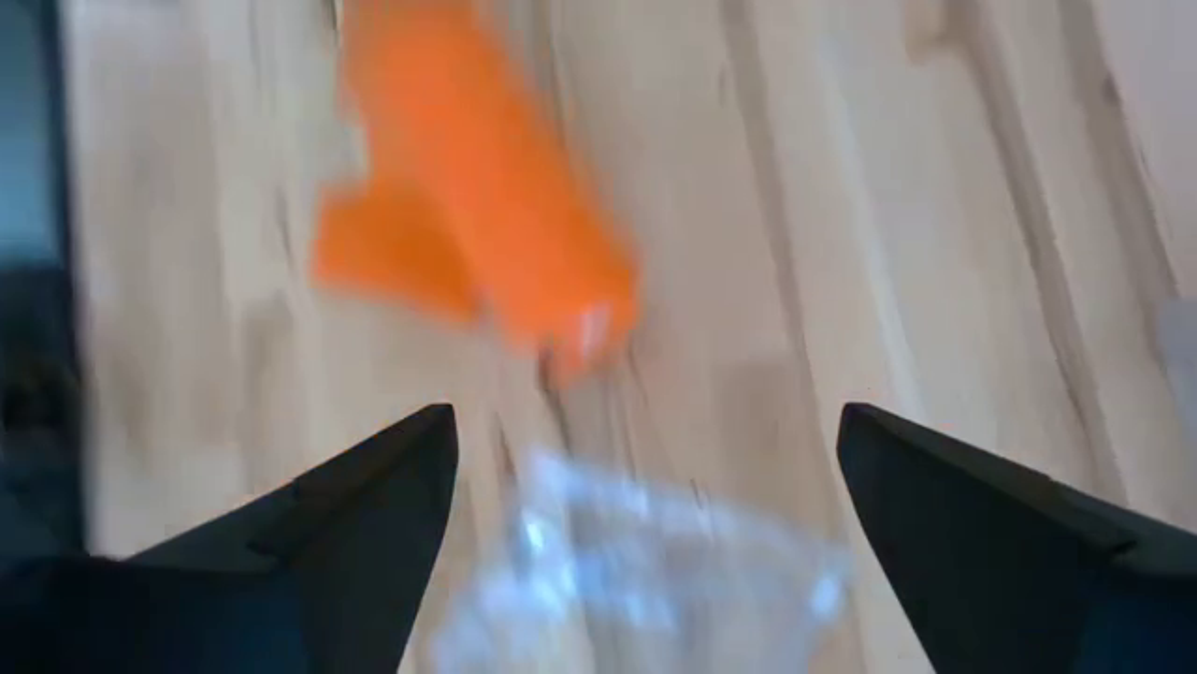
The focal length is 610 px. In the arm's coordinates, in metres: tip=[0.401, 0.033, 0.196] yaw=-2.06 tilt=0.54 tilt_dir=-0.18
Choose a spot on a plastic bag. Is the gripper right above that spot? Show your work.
Plastic bag: at (646, 581)
Where the gripper would land: (691, 433)
Error right in the picture ≈ -0.024 m
Error up in the picture ≈ -0.073 m
Picture right, in the arm's axes = (cos(yaw), sin(yaw)) = (cos(-2.06), sin(-2.06)) = (-0.470, -0.883)
Picture up, in the arm's axes = (-sin(yaw), cos(yaw)) = (0.883, -0.470)
Move = error right * picture right + error up * picture up = -0.024 * (-0.470, -0.883) + (-0.073) * (0.883, -0.470) = (-0.053, 0.056) m
New position = tip + move = (0.401, 0.033) + (-0.053, 0.056) = (0.348, 0.089) m
Length of the move = sqrt((-0.053)^2 + 0.056^2) = 0.077 m
Lined up (within 0.02 m)? 0.077 >= 0.02, so no
